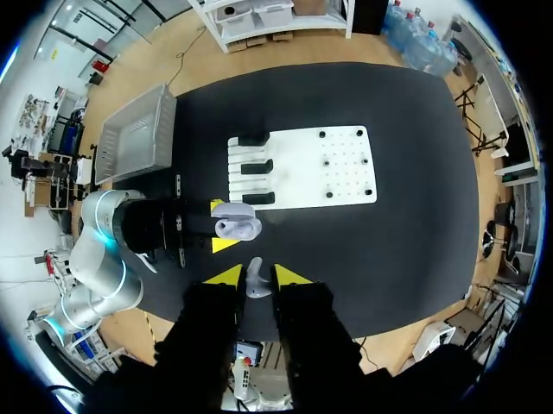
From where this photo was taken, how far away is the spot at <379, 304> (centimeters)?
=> 30.0
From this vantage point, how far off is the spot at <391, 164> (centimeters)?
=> 30.6
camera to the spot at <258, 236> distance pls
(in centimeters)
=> 36.4
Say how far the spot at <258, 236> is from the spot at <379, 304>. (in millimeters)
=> 319
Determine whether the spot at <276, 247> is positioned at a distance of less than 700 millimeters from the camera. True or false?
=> true
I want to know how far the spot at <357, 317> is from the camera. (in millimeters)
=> 310
